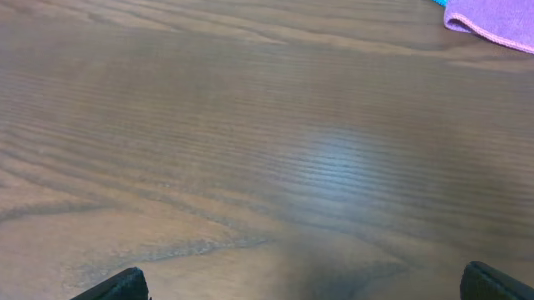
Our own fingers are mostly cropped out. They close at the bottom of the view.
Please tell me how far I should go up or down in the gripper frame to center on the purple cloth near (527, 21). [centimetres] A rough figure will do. 7 up
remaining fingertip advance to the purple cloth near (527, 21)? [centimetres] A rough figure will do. 23
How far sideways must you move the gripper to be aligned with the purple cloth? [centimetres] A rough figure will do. 19 right
